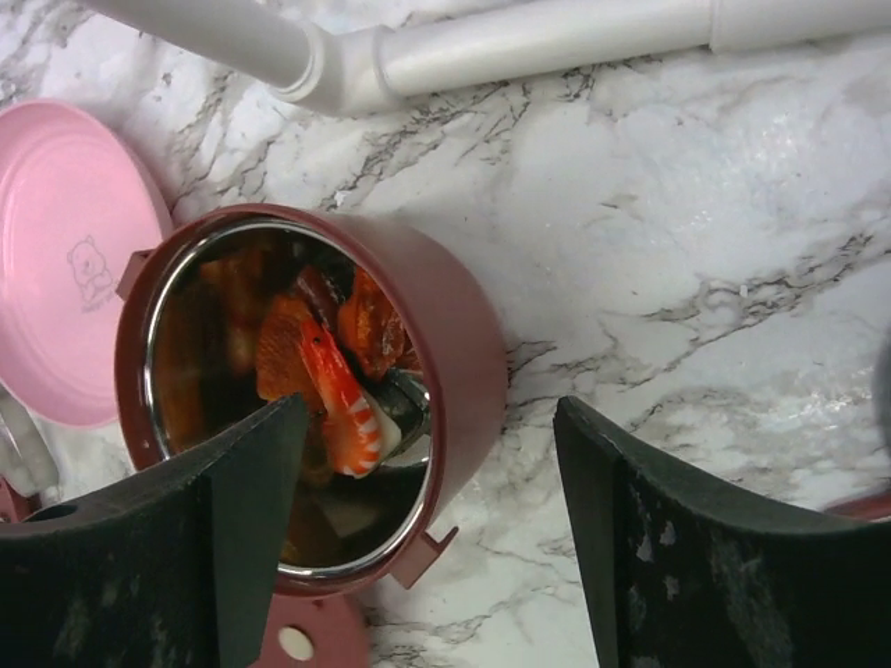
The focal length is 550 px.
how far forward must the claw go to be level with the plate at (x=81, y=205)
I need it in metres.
About 0.207 m.

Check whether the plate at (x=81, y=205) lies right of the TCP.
Nope.

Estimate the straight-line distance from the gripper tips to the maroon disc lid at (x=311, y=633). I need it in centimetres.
About 22.5 cm.

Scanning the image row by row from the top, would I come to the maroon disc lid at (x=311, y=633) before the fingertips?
Nope.

